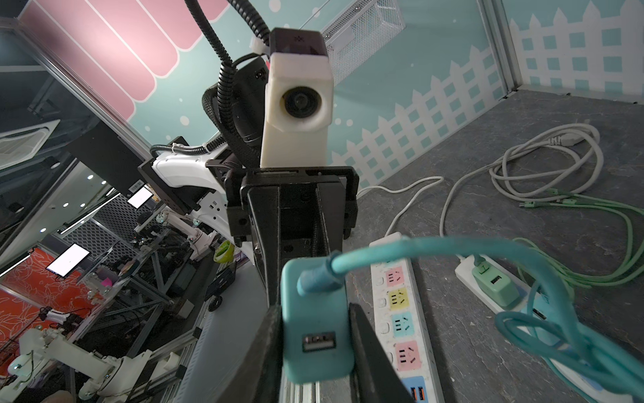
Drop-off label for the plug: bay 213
Which is farther out, the white strip near <465, 271> or the green charger near <494, 283>? Answer: the white strip
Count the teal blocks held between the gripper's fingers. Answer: One
Assess if pixel <280, 35> is at a larger distance from the camera than pixel <68, 42>. Answer yes or no. Answer: no
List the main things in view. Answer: Robot arms, black gripper fingers, a teal plug with a cable, power strips, coiled white and green cables, a picket fence backdrop and lit screens.
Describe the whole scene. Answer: A robot gripper holds a teal block-shaped plug with a teal cable over a dark grey surface, with another robot arm carrying a camera just beyond it. White power strips and coiled cables lie on the surface, and the wall behind has a pastel picket fence design. Off to the left is a tilted view of a room with more robot arms and lit screens.
Who is nearer to the camera, pixel <350, 343> or pixel <510, 155>? Answer: pixel <350, 343>
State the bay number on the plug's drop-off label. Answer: Bay 213
